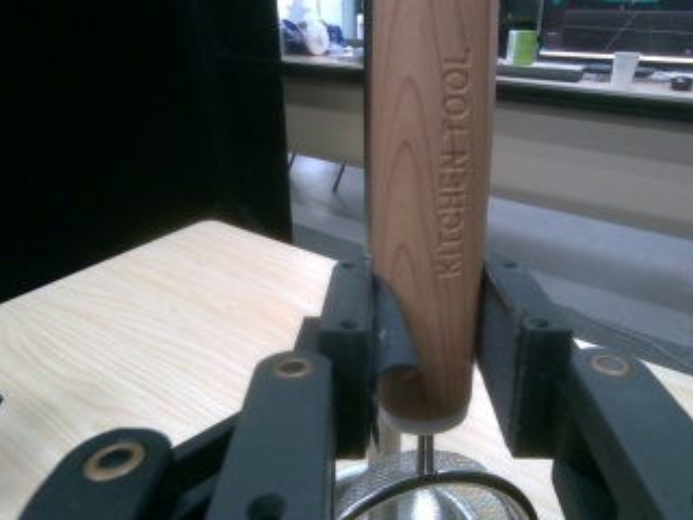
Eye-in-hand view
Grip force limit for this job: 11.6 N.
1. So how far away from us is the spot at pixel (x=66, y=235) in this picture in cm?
124.8 cm
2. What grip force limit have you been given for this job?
The grip force limit is 11.6 N.
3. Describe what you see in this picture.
A dark two-fingered gripper holds an upright kitchen utensil by its wood-grain handle, with round metal mesh below it, over a pale wood-grain table in a room with a cluttered desk in the background.
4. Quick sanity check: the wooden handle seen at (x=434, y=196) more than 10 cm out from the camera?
No
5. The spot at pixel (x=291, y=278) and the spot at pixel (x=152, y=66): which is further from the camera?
The spot at pixel (x=152, y=66)
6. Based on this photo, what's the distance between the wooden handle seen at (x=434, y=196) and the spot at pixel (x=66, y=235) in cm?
137.3 cm
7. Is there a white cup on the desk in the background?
Yes, there is.
